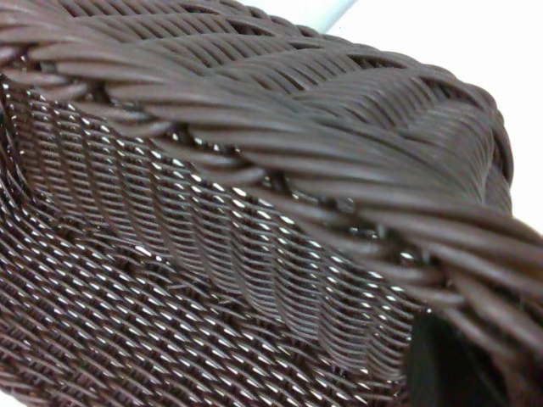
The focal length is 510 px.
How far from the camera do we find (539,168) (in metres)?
0.370

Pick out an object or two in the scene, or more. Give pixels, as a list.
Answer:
- black basket (213, 213)
